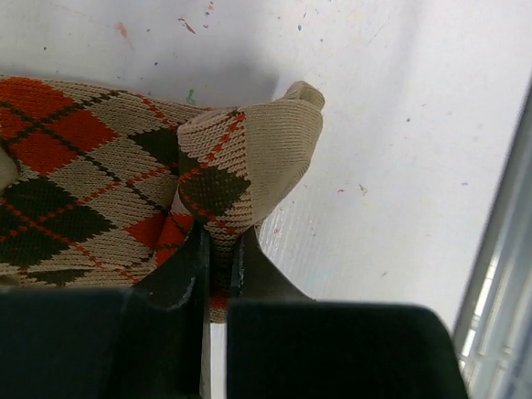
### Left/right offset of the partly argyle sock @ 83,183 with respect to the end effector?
5.5 centimetres to the left.

